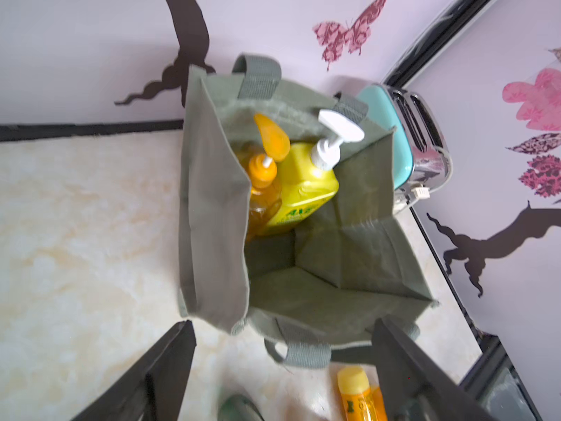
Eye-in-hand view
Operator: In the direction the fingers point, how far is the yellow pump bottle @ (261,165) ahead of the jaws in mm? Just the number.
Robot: 186
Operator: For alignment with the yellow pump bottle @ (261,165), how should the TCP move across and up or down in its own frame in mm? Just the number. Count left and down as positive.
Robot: 22, -5
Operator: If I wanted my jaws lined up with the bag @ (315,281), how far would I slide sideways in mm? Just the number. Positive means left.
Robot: -60
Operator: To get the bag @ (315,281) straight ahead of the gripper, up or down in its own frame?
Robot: down
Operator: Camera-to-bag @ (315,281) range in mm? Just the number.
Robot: 420
